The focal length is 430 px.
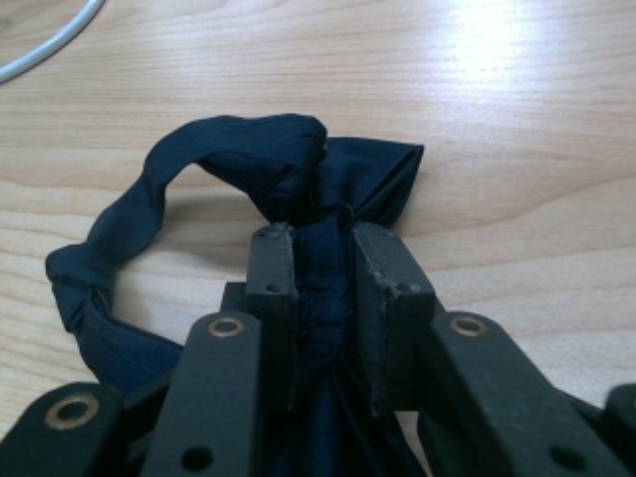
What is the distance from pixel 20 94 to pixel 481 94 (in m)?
0.198

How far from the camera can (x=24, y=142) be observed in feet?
0.561

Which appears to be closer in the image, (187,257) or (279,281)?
(279,281)

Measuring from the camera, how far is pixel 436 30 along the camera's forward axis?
0.167 metres

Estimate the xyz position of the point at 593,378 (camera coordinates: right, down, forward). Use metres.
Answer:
(0.060, 0.030, 0.098)

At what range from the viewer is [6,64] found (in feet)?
0.641

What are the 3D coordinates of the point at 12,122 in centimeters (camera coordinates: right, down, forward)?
(-13.4, -5.1, 18.0)

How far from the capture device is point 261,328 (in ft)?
0.231

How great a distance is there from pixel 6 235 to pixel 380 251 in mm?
136

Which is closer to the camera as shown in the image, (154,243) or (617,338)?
(617,338)

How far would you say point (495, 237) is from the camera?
11.8cm

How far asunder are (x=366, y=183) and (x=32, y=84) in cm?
17.8

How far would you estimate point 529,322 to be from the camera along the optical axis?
4.16 inches

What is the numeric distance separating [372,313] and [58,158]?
14.6 centimetres

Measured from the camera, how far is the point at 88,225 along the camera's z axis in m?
0.142

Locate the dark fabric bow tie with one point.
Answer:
(305, 179)

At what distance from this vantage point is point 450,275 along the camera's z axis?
11.5cm

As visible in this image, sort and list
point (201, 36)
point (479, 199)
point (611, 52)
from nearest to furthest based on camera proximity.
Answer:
point (479, 199) → point (611, 52) → point (201, 36)
